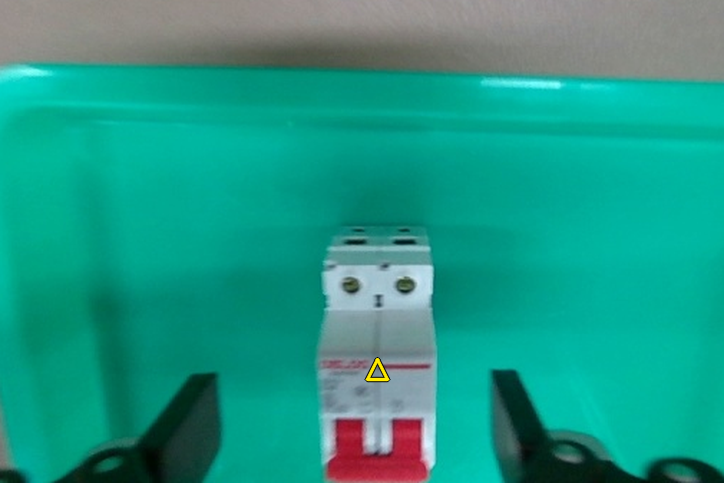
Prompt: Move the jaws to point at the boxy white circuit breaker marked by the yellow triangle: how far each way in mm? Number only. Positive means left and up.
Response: -7, 5

